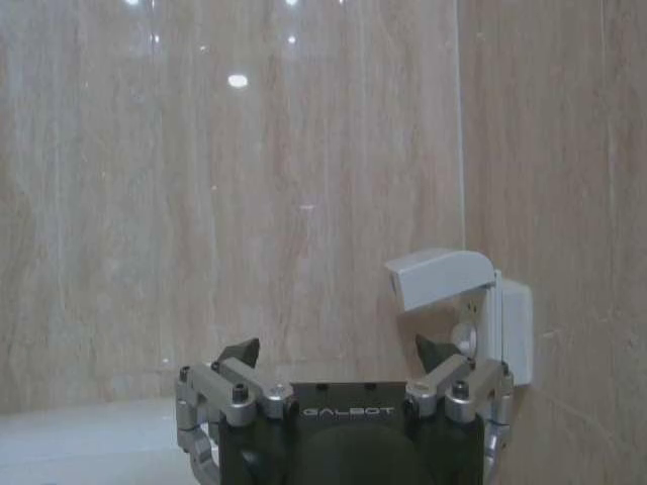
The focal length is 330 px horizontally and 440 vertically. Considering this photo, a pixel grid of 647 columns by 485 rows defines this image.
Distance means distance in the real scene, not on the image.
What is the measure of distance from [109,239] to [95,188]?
62 mm

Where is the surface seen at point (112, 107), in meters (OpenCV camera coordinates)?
(-0.321, -0.158, 0.489)

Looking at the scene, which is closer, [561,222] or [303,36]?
[561,222]

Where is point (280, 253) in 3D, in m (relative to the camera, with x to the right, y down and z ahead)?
(-0.069, 0.006, 0.491)

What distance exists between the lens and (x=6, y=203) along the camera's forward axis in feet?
1.55

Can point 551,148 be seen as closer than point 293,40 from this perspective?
Yes

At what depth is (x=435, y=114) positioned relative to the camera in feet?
1.68

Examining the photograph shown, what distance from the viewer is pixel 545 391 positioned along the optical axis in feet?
1.16

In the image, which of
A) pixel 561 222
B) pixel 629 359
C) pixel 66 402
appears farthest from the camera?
pixel 66 402

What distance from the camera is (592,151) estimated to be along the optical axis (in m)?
0.29

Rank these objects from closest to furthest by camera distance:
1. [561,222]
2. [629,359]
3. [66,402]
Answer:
[629,359], [561,222], [66,402]

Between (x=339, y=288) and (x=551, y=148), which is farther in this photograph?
(x=339, y=288)

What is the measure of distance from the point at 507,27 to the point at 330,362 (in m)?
0.40

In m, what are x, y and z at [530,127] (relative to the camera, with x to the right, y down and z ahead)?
(0.228, -0.100, 0.363)

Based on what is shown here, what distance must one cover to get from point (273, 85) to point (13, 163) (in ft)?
1.28

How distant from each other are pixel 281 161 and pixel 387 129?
0.552 feet

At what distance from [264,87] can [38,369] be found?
448mm

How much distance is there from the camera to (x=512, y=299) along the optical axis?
37.2cm

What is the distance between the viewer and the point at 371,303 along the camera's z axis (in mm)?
492

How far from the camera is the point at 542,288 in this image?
35.4 centimetres

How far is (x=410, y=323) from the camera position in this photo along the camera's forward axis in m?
0.49

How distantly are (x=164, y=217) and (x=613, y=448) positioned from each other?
1.817 ft

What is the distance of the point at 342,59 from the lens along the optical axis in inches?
20.17
